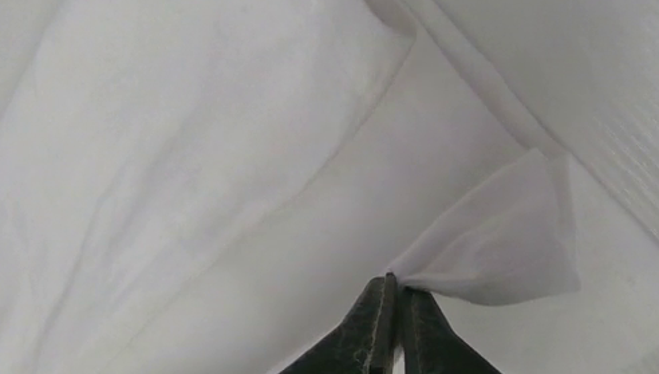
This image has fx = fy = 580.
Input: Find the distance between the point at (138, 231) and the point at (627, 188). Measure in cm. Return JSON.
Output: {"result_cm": 19.6}
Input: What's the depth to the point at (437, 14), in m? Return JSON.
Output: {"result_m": 0.182}
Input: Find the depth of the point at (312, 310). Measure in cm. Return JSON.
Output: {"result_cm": 22.9}
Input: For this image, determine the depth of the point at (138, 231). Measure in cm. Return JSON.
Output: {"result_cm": 26.0}
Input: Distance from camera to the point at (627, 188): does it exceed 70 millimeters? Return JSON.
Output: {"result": true}
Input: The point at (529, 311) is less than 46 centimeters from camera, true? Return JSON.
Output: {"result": true}
